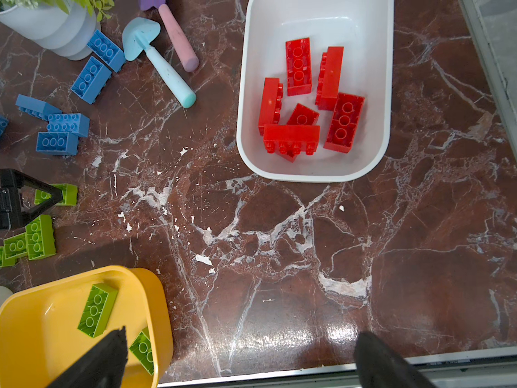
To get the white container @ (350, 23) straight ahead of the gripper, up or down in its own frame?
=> up
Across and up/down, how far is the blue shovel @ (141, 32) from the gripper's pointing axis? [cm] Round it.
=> left 14 cm, up 15 cm
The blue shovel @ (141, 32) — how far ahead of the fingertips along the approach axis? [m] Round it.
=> 0.38 m
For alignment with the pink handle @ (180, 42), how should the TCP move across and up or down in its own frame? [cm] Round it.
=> left 8 cm, up 14 cm
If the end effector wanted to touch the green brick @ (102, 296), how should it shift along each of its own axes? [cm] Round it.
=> left 19 cm, down 17 cm, forward 19 cm
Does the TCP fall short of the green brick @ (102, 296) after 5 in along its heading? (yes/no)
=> yes
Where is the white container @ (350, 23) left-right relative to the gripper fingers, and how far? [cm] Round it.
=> right 16 cm
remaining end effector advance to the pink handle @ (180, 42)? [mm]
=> 360 mm
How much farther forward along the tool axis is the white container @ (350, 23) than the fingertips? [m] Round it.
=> 0.33 m
